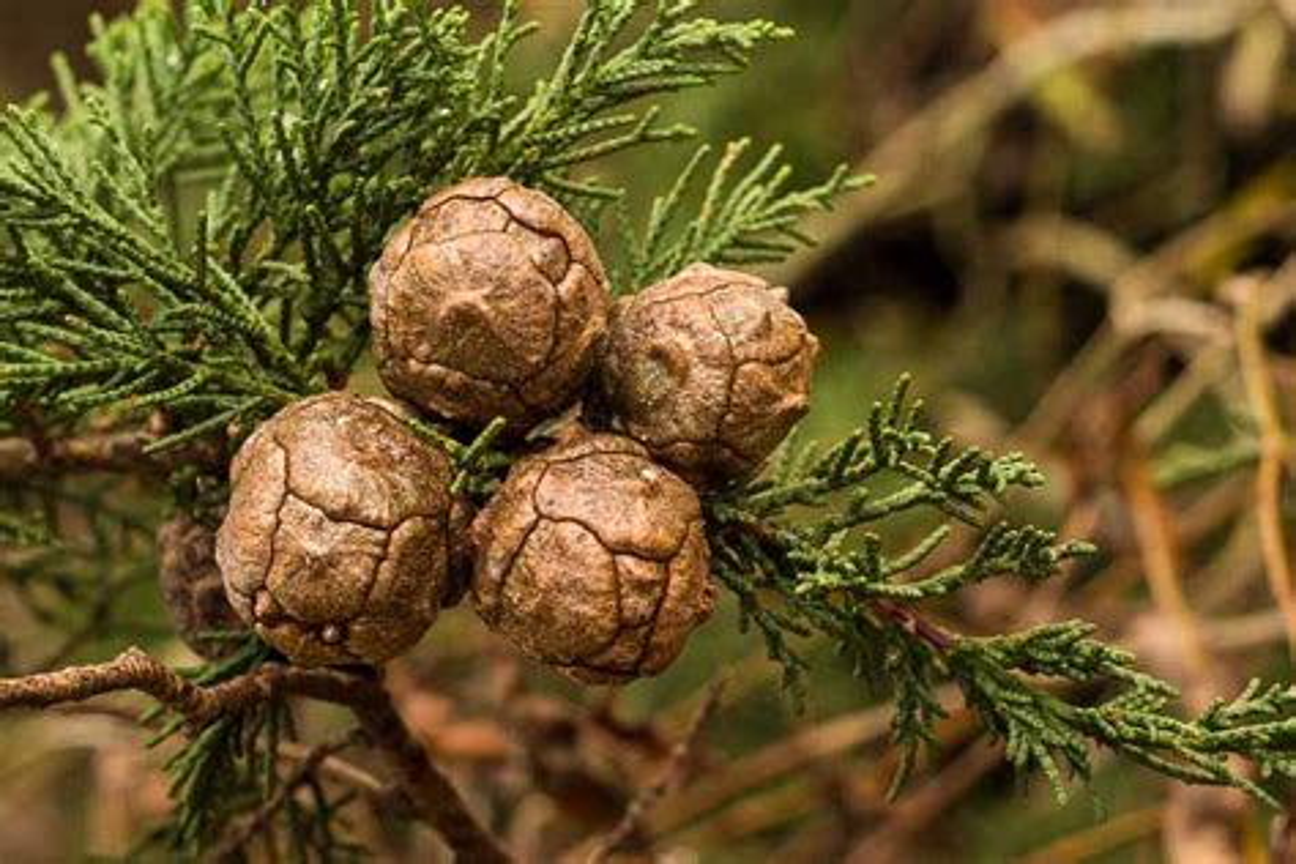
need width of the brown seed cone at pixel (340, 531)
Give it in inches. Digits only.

1.0

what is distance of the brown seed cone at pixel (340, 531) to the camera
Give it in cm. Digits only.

28.8

